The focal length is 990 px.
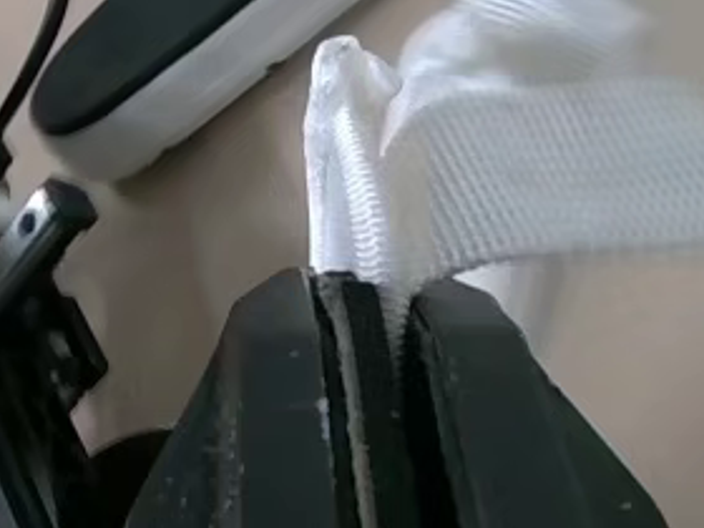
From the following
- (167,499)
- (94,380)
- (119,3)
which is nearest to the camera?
(167,499)

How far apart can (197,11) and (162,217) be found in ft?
0.209

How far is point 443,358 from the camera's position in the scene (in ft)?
0.240

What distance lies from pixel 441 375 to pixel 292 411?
0.038 feet

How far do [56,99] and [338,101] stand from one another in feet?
0.764

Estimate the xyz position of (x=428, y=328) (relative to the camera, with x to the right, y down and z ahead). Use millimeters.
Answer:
(6, 5, 77)

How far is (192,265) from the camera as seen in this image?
0.919ft

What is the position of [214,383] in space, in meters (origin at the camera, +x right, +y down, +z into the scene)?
(-0.011, 0.009, 0.074)

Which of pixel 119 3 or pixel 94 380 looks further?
pixel 119 3

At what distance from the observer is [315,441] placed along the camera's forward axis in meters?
0.065

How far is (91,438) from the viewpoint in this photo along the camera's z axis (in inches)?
10.54

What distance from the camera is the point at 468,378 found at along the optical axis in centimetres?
7.1

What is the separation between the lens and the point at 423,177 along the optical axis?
3.61 inches

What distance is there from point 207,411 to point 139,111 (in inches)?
9.20

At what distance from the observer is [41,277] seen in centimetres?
21.6

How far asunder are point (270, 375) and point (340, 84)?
0.039 meters

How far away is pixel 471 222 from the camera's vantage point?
3.55 inches

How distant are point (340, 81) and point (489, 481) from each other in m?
0.048

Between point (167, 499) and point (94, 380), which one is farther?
point (94, 380)

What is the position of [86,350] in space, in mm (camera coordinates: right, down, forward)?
(-66, 21, 241)

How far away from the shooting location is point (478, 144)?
0.095m

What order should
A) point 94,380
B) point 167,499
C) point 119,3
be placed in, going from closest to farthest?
1. point 167,499
2. point 94,380
3. point 119,3

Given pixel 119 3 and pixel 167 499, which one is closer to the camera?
pixel 167 499
